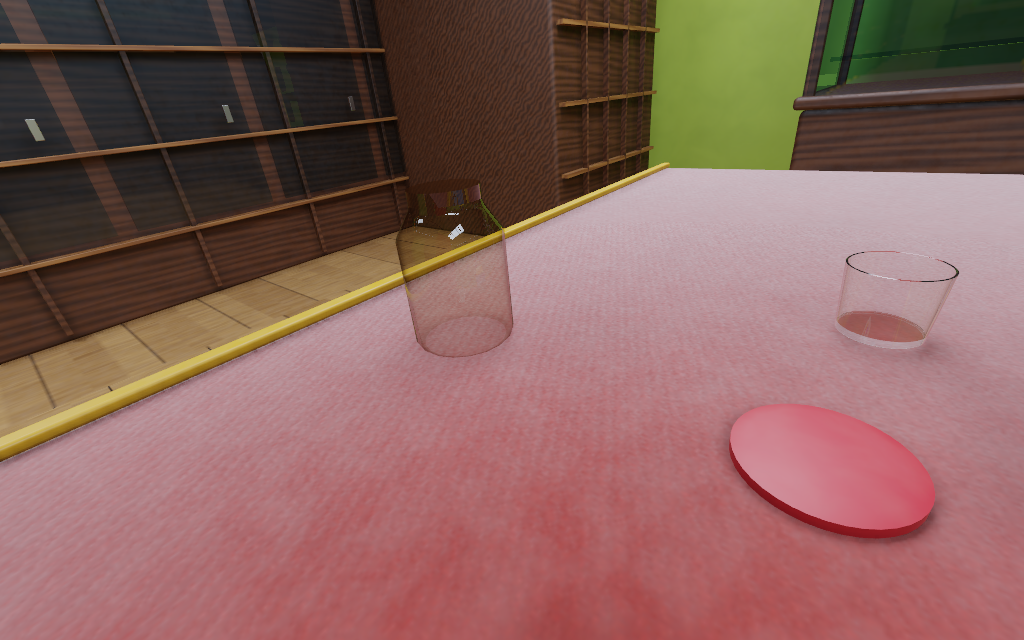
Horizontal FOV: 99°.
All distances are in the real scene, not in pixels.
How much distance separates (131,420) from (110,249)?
2898 mm

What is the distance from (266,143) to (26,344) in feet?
5.93

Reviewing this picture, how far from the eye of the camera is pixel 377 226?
12.974ft

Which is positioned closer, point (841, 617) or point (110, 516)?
point (841, 617)

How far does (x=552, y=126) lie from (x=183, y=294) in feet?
8.84

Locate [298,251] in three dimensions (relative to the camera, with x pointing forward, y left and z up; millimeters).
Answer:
(3453, 1679, 539)

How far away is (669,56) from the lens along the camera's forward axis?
12.924 feet

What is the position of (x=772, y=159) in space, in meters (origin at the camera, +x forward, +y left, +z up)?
(3.767, -2.235, 1.377)

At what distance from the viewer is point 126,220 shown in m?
2.62

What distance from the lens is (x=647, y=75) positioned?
371.1cm

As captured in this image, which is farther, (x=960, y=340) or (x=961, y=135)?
(x=961, y=135)

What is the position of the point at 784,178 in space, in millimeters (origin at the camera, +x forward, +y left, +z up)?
(1165, -723, 376)

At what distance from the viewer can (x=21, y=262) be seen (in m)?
2.30

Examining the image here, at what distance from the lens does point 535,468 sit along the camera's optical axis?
339mm

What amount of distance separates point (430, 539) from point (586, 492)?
0.11m

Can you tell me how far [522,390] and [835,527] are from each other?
0.26m

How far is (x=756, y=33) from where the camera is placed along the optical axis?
11.462ft

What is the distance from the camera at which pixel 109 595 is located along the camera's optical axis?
0.909ft

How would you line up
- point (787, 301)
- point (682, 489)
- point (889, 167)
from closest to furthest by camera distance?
point (682, 489) < point (787, 301) < point (889, 167)

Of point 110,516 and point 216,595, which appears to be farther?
point 110,516

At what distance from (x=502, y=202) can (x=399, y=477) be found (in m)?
3.26

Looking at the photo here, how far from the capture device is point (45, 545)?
1.036 feet

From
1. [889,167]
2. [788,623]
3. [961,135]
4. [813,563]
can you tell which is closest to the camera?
[788,623]
